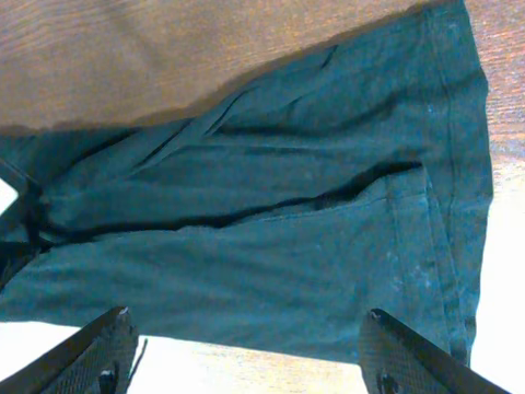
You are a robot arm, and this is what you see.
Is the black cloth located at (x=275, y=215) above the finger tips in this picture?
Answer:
Yes
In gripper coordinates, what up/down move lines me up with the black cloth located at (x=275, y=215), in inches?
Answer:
Down 2.3in
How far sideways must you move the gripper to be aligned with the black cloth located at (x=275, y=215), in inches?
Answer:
Right 0.8in
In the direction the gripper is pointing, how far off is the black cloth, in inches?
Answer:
Roughly 7.0in
